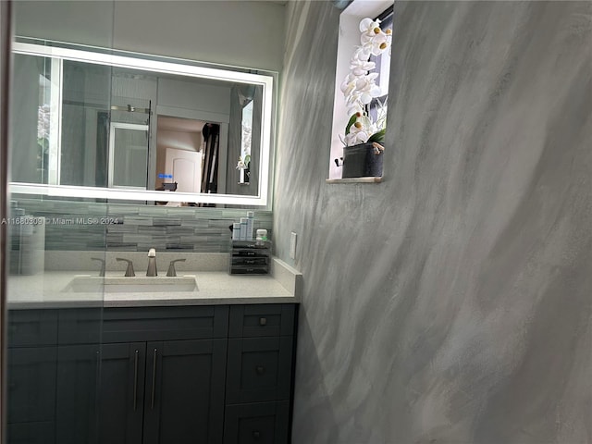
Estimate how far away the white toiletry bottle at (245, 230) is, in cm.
248.2
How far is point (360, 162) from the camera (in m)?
1.45
